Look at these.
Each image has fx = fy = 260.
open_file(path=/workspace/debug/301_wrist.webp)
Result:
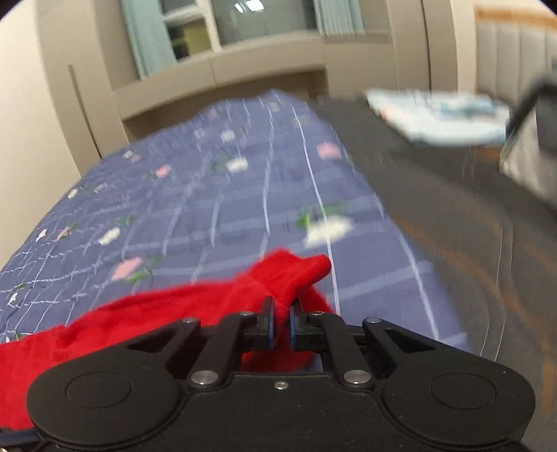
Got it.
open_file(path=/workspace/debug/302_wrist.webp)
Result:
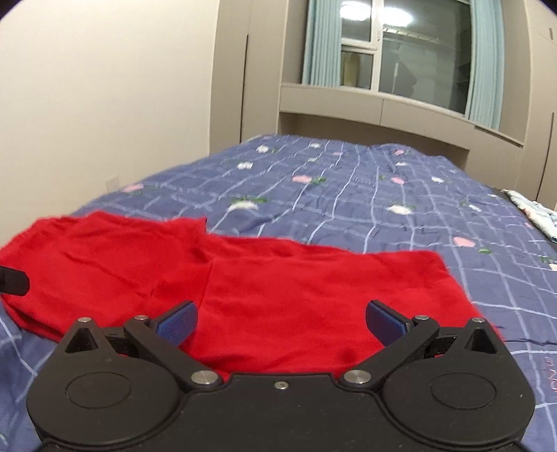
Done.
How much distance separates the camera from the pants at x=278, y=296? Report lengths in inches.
7.9 in.
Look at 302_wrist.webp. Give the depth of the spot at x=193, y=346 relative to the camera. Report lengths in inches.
5.9 in.
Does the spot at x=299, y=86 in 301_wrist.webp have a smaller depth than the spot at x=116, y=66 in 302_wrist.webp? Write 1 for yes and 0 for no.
0
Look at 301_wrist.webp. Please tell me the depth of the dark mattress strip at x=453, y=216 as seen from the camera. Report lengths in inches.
12.1 in.
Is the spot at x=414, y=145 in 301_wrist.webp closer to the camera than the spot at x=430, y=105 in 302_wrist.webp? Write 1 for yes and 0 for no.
1
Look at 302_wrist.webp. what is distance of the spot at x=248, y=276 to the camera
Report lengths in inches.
8.4 in.
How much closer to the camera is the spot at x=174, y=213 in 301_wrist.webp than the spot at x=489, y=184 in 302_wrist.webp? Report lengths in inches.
40.3 in.
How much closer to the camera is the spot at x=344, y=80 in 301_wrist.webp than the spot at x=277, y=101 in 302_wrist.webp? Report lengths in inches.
10.1 in.
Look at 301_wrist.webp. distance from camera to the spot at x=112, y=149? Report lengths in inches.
57.2 in.
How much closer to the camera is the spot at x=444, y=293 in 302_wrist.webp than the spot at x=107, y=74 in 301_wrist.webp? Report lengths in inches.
36.4 in.
